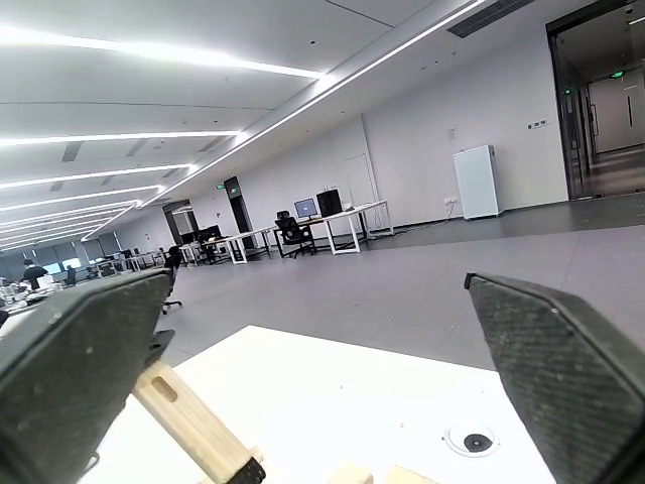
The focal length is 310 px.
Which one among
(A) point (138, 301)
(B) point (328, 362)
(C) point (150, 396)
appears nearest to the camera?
(A) point (138, 301)

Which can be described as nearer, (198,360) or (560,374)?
(560,374)

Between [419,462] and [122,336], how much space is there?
0.379 m

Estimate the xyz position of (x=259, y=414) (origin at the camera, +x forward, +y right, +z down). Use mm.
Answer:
(503, -101, 255)

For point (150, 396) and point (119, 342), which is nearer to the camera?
point (119, 342)

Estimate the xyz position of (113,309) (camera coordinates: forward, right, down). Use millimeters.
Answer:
(68, -46, 11)

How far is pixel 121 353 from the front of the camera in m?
0.071

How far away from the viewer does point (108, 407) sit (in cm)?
6.6

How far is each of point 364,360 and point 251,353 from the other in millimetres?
301

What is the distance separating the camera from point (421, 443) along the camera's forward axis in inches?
14.50

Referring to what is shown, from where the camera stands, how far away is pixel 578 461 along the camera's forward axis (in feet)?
0.181

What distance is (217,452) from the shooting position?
0.283 metres

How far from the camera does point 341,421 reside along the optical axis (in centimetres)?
43.9

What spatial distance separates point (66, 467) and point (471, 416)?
440 millimetres

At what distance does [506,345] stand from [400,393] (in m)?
0.434

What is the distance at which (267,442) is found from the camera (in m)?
0.439

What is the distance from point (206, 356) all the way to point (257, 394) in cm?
30.0

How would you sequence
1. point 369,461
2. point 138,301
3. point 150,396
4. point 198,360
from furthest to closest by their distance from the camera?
point 198,360 > point 369,461 > point 150,396 > point 138,301

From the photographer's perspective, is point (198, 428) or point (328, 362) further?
point (328, 362)

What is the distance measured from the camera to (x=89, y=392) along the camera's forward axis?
2.38 inches

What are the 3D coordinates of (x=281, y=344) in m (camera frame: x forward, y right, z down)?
(0.752, -0.096, 0.209)

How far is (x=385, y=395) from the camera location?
1.533ft
